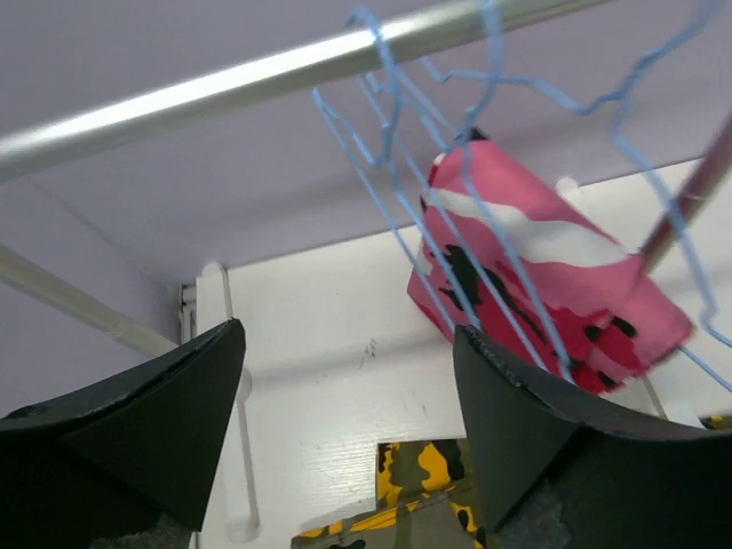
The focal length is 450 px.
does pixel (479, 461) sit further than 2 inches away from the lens yes
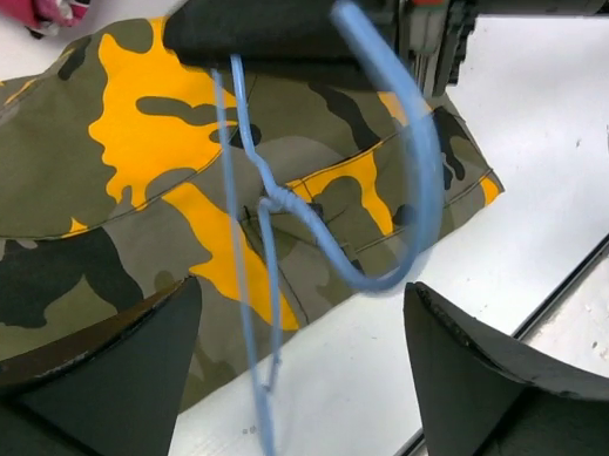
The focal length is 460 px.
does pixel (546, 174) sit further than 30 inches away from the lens no
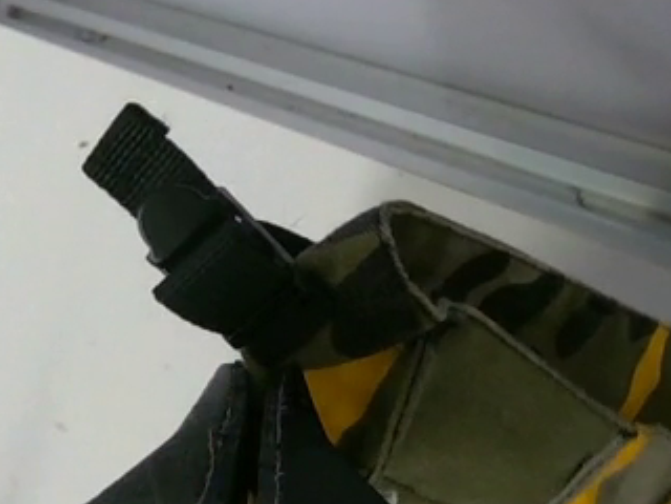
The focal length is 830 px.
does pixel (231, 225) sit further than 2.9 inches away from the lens yes
